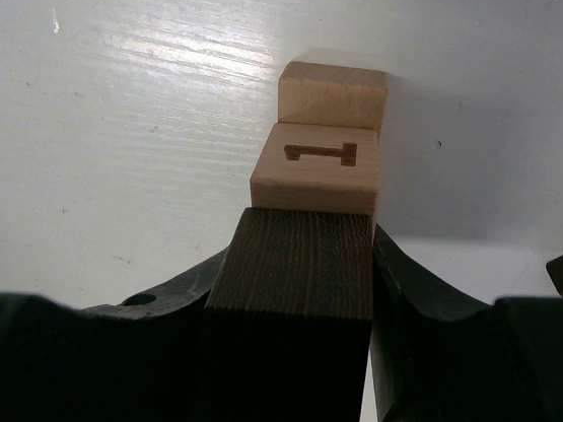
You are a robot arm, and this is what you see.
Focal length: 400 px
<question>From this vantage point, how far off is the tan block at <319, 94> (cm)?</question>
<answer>10.8 centimetres</answer>
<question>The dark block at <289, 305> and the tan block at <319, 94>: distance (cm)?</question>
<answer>6.0 centimetres</answer>
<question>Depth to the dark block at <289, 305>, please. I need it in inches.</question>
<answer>2.7 inches</answer>
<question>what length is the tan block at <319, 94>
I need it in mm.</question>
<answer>29 millimetres</answer>
